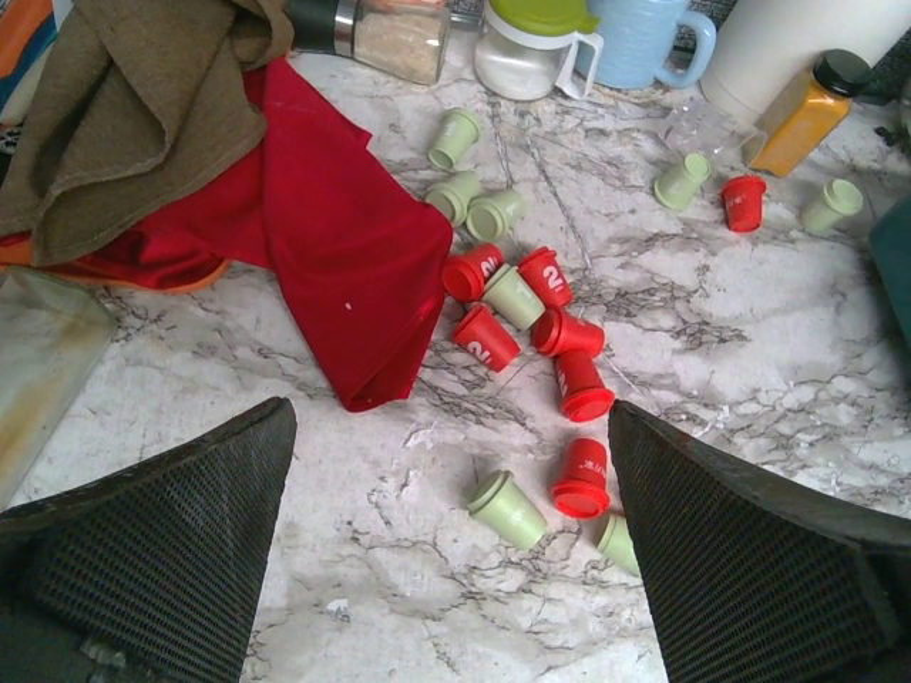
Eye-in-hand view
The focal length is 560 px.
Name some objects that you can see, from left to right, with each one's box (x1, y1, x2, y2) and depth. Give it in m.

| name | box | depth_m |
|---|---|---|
| brown cloth | [0, 0, 293, 266] | 0.377 |
| red cloth | [134, 60, 453, 411] | 0.390 |
| light green cup | [426, 171, 483, 226] | 0.414 |
| light green cup | [428, 108, 481, 171] | 0.451 |
| red cup | [443, 243, 505, 303] | 0.387 |
| red cup | [453, 305, 520, 373] | 0.371 |
| light green cup | [467, 471, 547, 551] | 0.320 |
| light green cup | [467, 189, 527, 243] | 0.417 |
| light green cup | [483, 265, 545, 332] | 0.388 |
| red cup | [518, 248, 574, 307] | 0.399 |
| red cup | [531, 307, 605, 357] | 0.380 |
| red cup | [551, 438, 611, 519] | 0.334 |
| red cup | [555, 350, 615, 423] | 0.364 |
| blue mug | [576, 0, 716, 90] | 0.489 |
| light green cup | [653, 152, 712, 211] | 0.471 |
| white cylindrical container | [700, 0, 911, 122] | 0.489 |
| red cup | [722, 175, 767, 233] | 0.475 |
| yellow spice bottle | [747, 50, 871, 176] | 0.457 |
| light green cup | [800, 179, 864, 235] | 0.472 |

